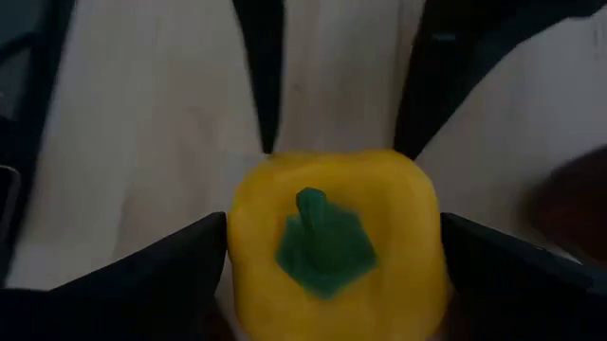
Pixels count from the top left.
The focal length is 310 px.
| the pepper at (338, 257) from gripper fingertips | 19 millimeters |
